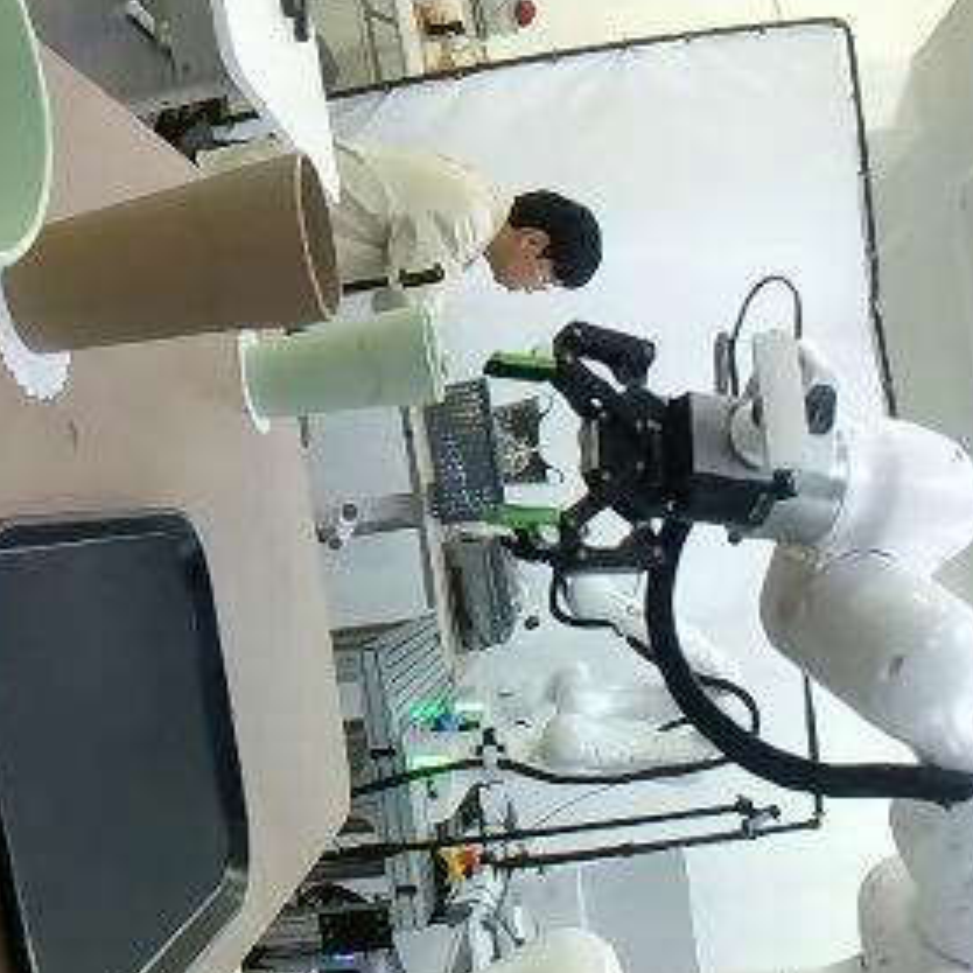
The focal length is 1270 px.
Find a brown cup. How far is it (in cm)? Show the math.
Position in the image: (218, 253)
Endpoints: (9, 297), (332, 232)
Size in the image = sqrt((332 - 9)^2 + (297 - 232)^2) = 329 px
Real size ≈ 16.6 cm
Distance from the camera = focal length * real size / size in the image = 1270 * 16.6 / 329 = 64.1 cm
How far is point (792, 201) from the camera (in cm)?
340.7
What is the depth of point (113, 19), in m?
2.365
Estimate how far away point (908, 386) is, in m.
3.982
